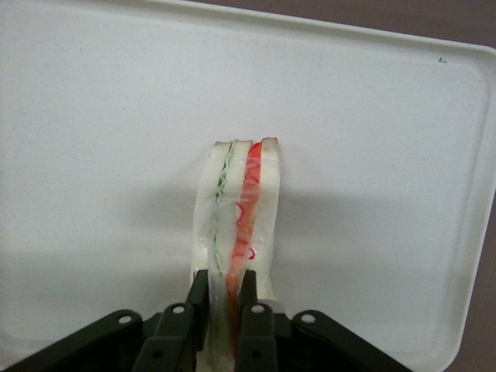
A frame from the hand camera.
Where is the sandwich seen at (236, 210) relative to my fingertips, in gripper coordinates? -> 0.2 in right, 1.6 in up and 0.2 in forward
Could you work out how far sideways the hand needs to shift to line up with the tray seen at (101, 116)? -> 3.5 in left
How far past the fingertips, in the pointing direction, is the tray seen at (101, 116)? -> 2.3 in
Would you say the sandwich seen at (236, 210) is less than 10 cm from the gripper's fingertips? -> yes
